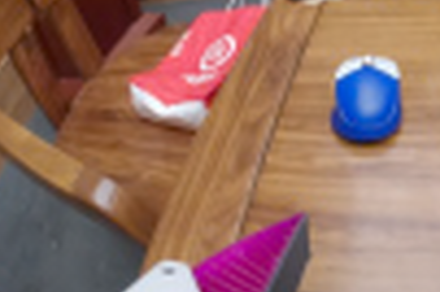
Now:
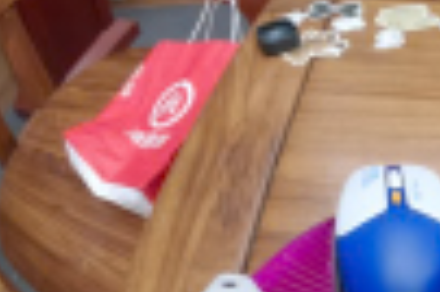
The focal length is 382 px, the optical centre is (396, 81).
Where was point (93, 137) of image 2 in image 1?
[155, 80]
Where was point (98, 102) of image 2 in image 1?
[149, 63]
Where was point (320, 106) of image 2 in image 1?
[328, 25]
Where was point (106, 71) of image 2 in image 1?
[151, 43]
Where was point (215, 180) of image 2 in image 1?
[264, 64]
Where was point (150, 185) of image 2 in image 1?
[208, 96]
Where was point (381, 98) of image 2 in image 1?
[367, 18]
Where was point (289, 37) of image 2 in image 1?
out of view
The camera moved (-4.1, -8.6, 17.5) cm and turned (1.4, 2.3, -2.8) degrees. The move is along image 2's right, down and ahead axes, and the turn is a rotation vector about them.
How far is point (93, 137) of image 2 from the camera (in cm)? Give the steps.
Same point in image 1: (155, 80)
Lens distortion: too large to triangulate
Estimated depth ~ 38.5 cm
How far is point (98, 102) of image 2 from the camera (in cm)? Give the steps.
Same point in image 1: (149, 63)
Lens distortion: too large to triangulate
Estimated depth ~ 52.7 cm
